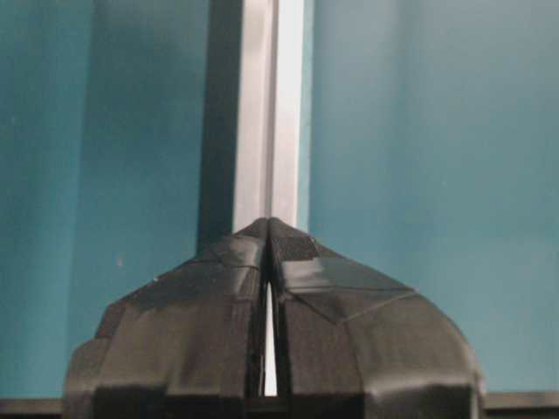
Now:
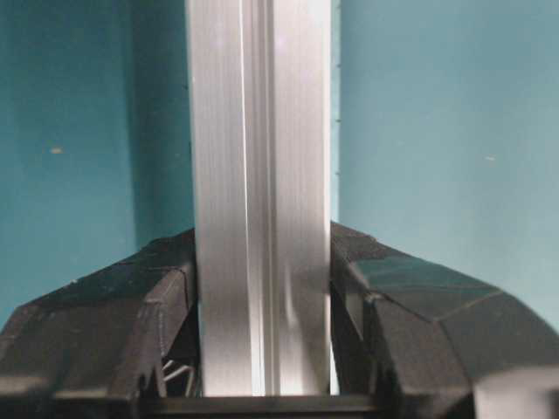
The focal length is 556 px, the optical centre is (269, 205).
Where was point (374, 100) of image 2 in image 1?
[332, 237]
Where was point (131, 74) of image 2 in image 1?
[176, 209]
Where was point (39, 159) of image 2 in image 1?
[106, 260]
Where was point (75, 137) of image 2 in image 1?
[133, 247]
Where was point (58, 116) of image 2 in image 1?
[123, 232]
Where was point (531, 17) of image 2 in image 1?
[430, 192]
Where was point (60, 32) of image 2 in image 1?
[134, 180]
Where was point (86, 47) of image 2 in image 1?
[149, 190]
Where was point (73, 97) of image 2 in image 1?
[136, 220]
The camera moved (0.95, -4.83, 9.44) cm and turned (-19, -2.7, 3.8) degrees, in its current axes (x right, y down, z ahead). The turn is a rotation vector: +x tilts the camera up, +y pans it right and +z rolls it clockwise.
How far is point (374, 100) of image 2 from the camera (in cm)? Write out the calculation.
In image 1: (332, 237)
Lens distortion: small
Without the rotation = (332, 237) rotated by (19, 2.7, -3.8) degrees = (358, 43)
Disparity in y = 43 − 100 = -57 px
Pixels from centre = 43 − 205 = -162 px
Depth = (focal length × move down − pixels from centre × move ahead) ÷ disparity = (556 × (-4.83) − (-162) × 9.44) ÷ (-57) = (-2685.48 − (-1529.28)) ÷ (-57) = -1156.2 ÷ (-57) = 20.3 cm
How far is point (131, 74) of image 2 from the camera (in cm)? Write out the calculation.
In image 1: (176, 209)
Lens distortion: small
Without the rotation = (176, 209) rotated by (19, 2.7, -3.8) degrees = (193, 25)
Disparity in x = 193 − 131 = 62 px
Pixels from centre = 193 − 269 = -76 px
Depth = (focal length × move right − pixels from centre × move ahead) ÷ disparity = (556 × 0.95 − (-76) × 9.44) ÷ 62 = (528.2 − (-717.44)) ÷ 62 = 1245.64 ÷ 62 = 20.1 cm
